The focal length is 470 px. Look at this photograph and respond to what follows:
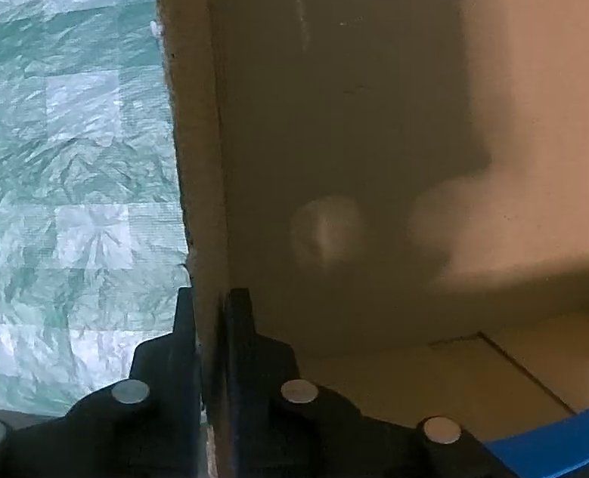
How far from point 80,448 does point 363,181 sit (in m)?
0.165

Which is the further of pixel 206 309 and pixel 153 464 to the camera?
pixel 206 309

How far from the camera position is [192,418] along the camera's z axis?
3.07 inches

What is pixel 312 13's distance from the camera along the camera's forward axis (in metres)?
0.186

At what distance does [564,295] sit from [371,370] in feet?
0.408

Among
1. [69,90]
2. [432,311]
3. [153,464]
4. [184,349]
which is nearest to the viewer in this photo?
[153,464]

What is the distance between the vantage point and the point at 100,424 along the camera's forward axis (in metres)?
0.069

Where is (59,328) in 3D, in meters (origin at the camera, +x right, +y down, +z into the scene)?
(-0.111, 0.047, 0.201)

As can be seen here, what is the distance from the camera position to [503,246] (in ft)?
0.724

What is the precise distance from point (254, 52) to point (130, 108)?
2.34 inches

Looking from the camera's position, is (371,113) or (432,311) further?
(432,311)

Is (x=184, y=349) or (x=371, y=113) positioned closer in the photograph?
(x=184, y=349)

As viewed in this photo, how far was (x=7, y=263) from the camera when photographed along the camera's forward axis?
7.53 inches

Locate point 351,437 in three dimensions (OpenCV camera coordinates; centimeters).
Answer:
(1.1, 3.4, 7.4)

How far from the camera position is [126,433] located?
73 millimetres

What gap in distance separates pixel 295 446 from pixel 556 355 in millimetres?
176

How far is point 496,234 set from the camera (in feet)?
0.717

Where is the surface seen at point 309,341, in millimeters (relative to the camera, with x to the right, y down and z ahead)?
(8, 49, 216)

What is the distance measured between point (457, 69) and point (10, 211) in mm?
222

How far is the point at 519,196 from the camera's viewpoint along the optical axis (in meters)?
0.216

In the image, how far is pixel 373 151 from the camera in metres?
0.202

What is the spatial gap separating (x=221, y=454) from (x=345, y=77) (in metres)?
0.157

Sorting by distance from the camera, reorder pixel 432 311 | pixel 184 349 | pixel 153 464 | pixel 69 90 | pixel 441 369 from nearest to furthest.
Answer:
pixel 153 464 < pixel 184 349 < pixel 69 90 < pixel 441 369 < pixel 432 311
